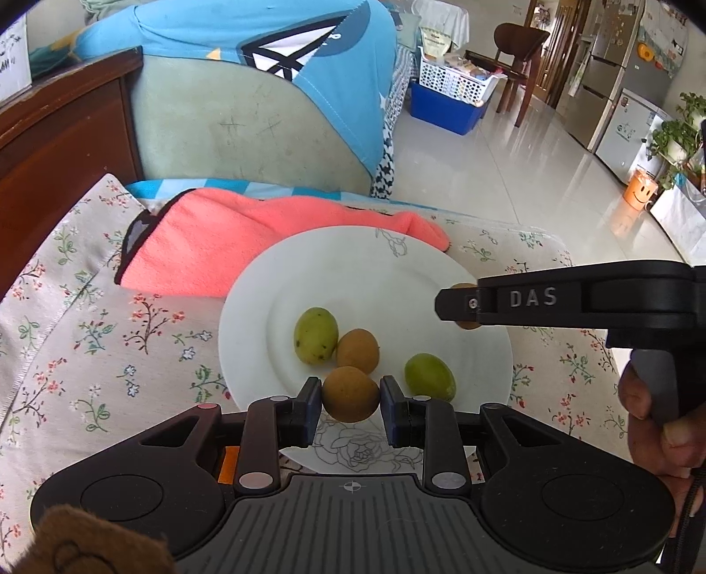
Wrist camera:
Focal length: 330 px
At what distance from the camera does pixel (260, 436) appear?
7.8 cm
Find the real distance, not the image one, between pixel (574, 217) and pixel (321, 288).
142.5 cm
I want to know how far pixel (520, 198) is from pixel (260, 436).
135.8 cm
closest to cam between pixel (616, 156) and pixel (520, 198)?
Pixel (520, 198)
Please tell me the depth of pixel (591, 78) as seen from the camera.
187.8 cm
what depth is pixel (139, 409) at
17.3 cm
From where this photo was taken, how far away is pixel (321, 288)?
24.9 cm
